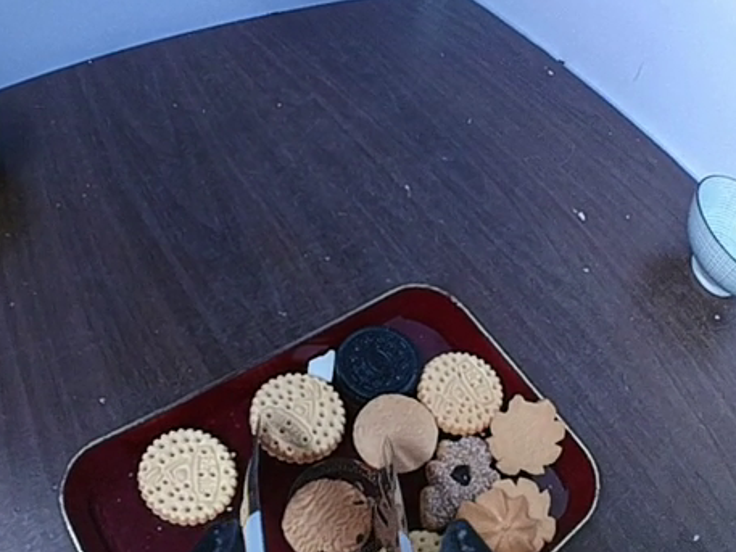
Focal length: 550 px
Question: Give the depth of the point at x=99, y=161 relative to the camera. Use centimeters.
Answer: 36.3cm

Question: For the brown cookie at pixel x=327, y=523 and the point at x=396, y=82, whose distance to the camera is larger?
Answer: the point at x=396, y=82

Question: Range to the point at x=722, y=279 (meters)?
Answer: 0.346m

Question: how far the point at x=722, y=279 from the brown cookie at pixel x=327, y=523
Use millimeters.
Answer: 319mm

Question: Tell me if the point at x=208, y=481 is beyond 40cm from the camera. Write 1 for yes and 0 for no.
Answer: 0

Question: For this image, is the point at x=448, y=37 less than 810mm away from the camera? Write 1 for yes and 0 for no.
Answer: 1

